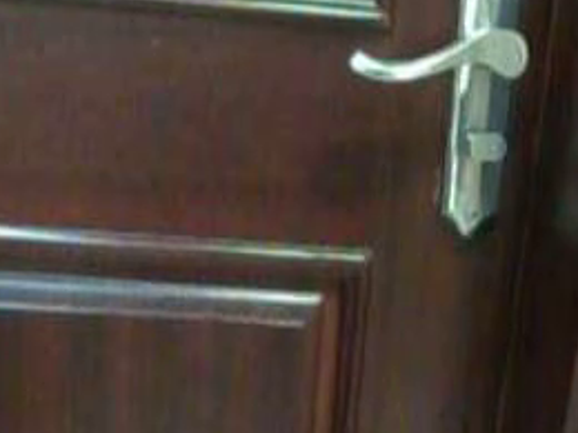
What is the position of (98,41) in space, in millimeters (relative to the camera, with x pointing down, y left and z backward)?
(-90, 132, -501)

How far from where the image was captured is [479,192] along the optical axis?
1.744 feet

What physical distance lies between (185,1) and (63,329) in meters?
0.20

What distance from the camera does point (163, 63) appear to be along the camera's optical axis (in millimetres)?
508

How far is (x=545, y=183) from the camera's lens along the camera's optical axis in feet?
1.70

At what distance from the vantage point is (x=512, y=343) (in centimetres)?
55.3

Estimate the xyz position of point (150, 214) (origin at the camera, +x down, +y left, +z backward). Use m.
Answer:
(-0.001, 0.102, -0.525)

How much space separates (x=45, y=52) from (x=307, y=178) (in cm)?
19.5

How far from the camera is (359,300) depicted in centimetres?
55.1

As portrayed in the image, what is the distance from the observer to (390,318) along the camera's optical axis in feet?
1.82

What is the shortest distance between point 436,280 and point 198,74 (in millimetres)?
213

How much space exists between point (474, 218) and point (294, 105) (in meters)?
0.15

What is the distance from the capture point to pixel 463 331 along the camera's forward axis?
56.3 centimetres

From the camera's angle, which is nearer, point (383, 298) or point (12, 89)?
point (12, 89)

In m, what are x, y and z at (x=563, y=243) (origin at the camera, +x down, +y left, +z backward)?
(0.014, -0.185, -0.494)

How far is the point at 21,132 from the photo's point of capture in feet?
1.66

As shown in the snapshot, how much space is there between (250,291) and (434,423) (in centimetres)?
17.0

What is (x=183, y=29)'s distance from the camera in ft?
1.66

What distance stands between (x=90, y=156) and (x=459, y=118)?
26.4 cm

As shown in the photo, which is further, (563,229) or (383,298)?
(383,298)
